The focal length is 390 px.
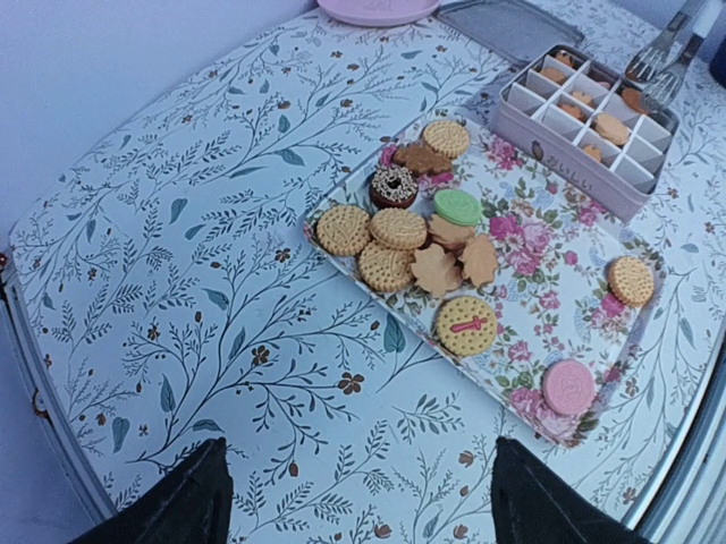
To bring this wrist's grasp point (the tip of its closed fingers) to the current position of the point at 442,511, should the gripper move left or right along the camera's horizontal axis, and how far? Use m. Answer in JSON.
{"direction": "right", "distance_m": 0.060}

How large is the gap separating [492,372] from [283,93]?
384 mm

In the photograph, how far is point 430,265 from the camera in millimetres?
298

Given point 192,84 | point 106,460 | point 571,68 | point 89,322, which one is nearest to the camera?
point 106,460

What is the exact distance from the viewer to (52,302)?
329mm

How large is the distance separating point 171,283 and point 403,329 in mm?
213

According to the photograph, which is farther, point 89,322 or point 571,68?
point 571,68

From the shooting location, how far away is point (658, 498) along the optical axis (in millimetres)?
221

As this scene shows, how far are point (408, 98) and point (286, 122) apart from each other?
0.143 m

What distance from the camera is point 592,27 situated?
49.8cm

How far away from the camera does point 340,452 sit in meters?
0.261

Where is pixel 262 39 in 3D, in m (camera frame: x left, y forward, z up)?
(0.145, 0.497, 0.340)

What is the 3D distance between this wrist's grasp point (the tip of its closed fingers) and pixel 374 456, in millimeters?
187

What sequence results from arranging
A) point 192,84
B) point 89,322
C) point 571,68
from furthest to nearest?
point 192,84
point 571,68
point 89,322

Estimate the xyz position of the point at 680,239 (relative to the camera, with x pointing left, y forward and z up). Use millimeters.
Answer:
(-345, 317, 29)

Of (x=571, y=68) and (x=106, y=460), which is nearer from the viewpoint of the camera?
(x=106, y=460)

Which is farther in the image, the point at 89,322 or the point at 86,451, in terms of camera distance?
the point at 89,322

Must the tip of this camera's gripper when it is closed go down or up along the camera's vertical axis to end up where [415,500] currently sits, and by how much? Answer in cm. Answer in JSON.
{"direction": "down", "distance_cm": 11.7}

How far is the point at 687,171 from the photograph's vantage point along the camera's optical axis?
356 mm

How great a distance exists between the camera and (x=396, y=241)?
0.301 meters

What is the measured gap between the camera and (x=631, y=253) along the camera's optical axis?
31.0 centimetres

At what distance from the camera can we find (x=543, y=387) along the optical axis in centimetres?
26.4

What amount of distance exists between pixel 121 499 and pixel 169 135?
40.0 centimetres

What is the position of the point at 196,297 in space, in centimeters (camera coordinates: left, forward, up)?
(14.4, 32.2, -2.7)

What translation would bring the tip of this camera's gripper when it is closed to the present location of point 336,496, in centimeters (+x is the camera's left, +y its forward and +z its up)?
(1.7, 15.3, -11.5)

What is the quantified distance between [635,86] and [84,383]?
678 mm

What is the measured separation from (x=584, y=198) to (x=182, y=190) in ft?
1.351
